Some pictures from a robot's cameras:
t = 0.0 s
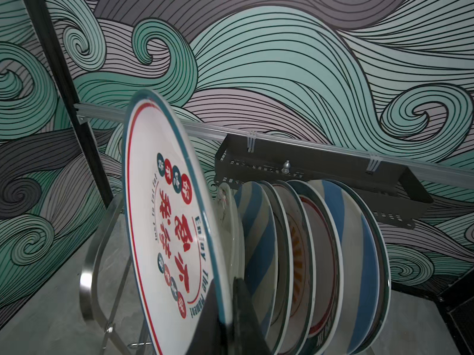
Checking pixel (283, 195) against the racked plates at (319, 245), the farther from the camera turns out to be pixel (283, 195).
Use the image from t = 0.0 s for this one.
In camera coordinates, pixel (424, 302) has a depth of sixty-two centimetres.
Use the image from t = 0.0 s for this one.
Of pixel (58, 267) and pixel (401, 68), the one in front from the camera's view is pixel (401, 68).
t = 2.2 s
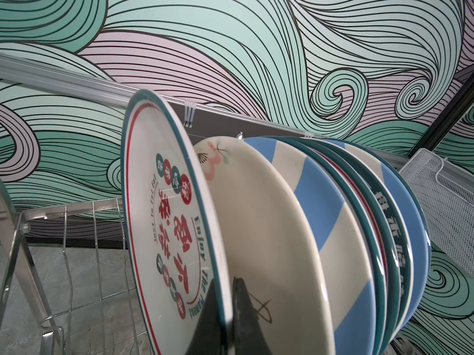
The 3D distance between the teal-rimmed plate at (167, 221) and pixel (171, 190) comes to three centimetres.
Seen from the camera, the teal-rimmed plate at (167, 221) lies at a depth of fifteen centimetres.
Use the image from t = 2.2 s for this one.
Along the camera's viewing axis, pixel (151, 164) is fifteen centimetres out.
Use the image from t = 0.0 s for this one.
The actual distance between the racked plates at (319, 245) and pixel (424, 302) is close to sixty-nine centimetres.
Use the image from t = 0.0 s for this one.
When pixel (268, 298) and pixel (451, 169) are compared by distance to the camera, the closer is pixel (268, 298).
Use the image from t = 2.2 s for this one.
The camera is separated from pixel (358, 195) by thirteen centimetres.
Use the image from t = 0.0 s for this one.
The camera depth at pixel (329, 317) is nineteen centimetres.
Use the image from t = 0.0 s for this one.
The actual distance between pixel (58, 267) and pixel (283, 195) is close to eighty-one centimetres.
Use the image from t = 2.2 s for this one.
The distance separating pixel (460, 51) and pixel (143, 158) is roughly seventy-two centimetres.
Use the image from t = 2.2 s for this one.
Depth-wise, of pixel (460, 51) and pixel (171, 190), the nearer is pixel (171, 190).
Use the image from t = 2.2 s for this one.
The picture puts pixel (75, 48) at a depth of thirty-two centimetres.
